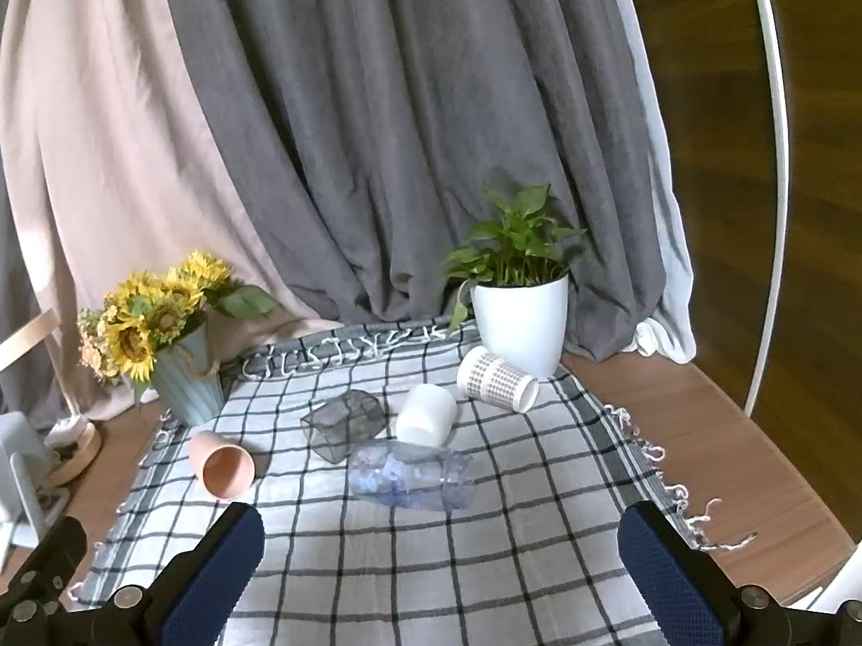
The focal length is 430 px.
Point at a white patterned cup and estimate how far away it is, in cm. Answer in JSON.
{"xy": [486, 378], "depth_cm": 55.9}
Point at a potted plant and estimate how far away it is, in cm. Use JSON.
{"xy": [513, 265], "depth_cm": 56.7}
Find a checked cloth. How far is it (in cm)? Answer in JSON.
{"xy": [381, 628], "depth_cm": 33.0}
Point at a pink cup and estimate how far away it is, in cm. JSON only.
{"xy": [210, 451], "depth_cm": 46.5}
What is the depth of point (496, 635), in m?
0.309
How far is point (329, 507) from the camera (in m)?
0.466
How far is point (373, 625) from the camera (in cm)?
33.3
